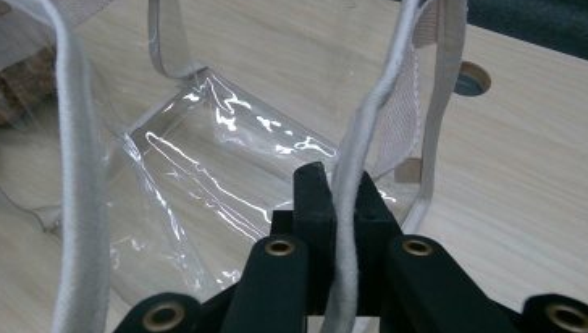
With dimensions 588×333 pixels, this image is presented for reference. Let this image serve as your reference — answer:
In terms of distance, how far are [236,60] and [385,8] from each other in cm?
18.9

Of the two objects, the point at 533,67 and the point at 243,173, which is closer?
the point at 243,173

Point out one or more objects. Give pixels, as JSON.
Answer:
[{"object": "white rim band", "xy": [367, 120]}]

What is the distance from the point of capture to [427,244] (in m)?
0.07

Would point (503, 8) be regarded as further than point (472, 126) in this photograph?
Yes

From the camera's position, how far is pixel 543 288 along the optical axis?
0.25 metres

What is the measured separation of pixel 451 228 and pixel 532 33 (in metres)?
1.39

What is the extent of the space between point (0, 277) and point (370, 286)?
12.28 inches

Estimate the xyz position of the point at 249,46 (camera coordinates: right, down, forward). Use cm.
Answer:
(-4.9, -13.4, 39.1)

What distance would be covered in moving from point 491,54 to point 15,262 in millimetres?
480

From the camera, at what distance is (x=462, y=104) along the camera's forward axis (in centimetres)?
33.5

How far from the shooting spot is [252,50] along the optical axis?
38.7cm

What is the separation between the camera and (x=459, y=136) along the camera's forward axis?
316 mm

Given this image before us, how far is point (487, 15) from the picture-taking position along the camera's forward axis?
1357mm

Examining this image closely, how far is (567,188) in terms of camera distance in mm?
286

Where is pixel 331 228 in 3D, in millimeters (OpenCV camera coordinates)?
(9, 14, 80)

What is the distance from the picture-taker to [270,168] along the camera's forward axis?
0.30 metres

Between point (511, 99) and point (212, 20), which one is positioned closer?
point (511, 99)
